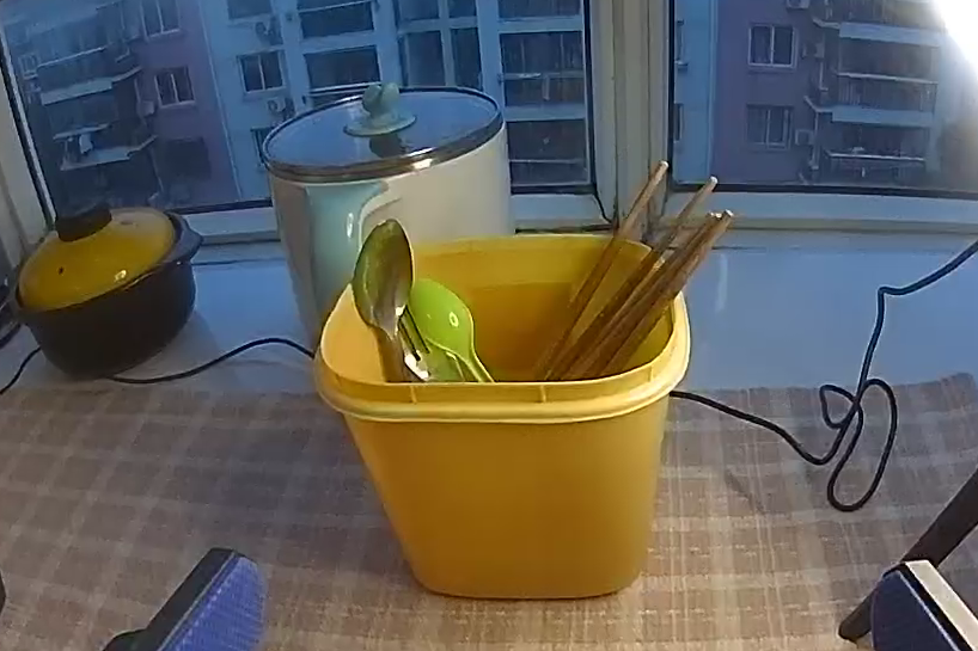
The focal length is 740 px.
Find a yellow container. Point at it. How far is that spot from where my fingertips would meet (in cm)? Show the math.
Where the fingertips would meet: at (566, 546), depth ≈ 12.9 cm
Yellow container: at (512, 490), depth ≈ 28.2 cm
Ahead = object depth − fingertip depth = 28.2 − 12.9 = 15.3 cm
Right of the fingertips ≈ -2.0 cm
Down from the fingertips ≈ 2.1 cm
Distance = √(ahead² + right² + down²) = √(15.3² + (-2.0)² + 2.1²) = 15.6 cm
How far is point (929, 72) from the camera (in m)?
0.574
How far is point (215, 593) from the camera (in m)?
0.088
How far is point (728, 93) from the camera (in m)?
0.603
